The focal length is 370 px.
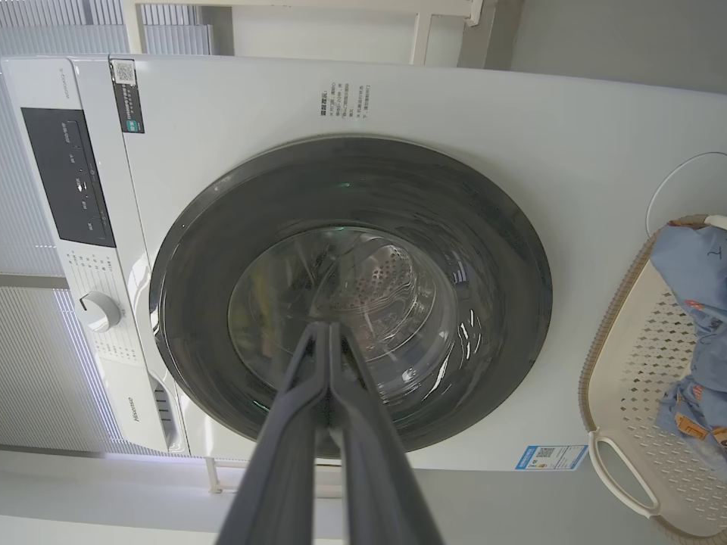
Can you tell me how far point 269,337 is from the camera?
48.2 centimetres

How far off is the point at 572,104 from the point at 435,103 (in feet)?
0.406

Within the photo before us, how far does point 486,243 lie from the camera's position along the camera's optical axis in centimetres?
37.5

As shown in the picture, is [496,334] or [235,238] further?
[496,334]

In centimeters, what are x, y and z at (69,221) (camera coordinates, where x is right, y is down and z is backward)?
(-32.5, -5.7, -36.9)

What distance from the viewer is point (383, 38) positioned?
1.029m

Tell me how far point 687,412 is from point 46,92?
2.344ft

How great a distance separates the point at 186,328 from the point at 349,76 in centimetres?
31.4

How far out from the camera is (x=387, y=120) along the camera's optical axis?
13.48 inches

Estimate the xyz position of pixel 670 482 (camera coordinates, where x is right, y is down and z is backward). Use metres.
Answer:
(0.312, 0.215, -0.405)

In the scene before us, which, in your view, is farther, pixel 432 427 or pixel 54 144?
pixel 432 427

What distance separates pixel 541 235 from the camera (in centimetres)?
41.9

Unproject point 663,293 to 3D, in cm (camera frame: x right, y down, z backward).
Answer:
(32.0, 2.2, -43.2)

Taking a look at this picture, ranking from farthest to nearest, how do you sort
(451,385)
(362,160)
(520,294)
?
1. (451,385)
2. (520,294)
3. (362,160)

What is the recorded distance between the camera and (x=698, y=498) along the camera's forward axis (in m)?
0.387

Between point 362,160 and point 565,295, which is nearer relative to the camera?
point 362,160

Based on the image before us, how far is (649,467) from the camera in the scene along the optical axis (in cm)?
42.2

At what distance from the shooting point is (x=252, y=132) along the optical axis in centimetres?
33.3

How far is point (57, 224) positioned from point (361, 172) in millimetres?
347

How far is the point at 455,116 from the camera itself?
0.348 m

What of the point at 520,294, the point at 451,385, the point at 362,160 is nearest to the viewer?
the point at 362,160

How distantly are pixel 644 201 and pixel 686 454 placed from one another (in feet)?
0.918

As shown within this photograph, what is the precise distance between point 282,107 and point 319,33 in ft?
2.796
